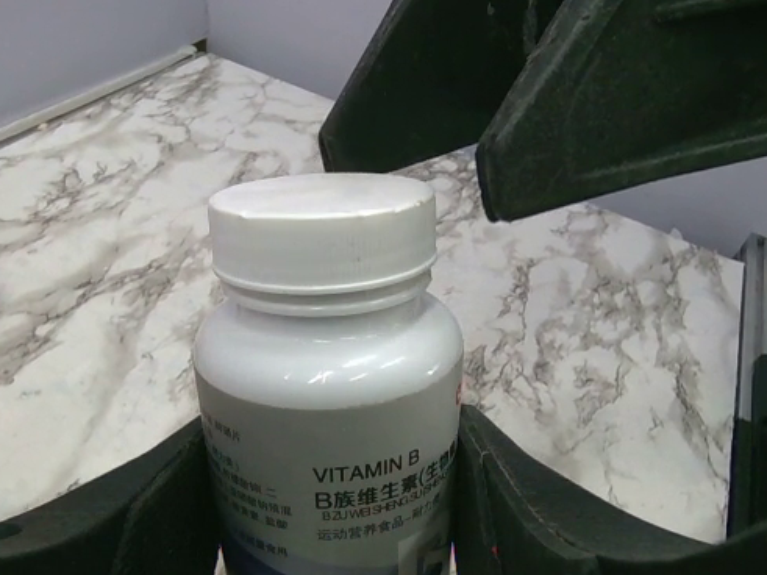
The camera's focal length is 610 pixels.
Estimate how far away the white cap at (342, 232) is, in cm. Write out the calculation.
Actual span ≈ 3.5 cm
Edge pixels: (212, 240), (435, 227)
Span in pixels = √((435 - 212)² + (240 - 227)²) = 223 px
Depth = focal length × actual span / span in pixels = 610 × 3.5 / 223 = 9.6 cm
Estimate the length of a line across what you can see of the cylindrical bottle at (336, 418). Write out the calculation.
Actual span ≈ 4.5 cm
Edge pixels: (203, 418), (456, 418)
Span in pixels = 456 - 203 = 253 px
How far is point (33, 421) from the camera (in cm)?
38.9
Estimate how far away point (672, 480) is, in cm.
44.2
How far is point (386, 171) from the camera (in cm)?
15.0
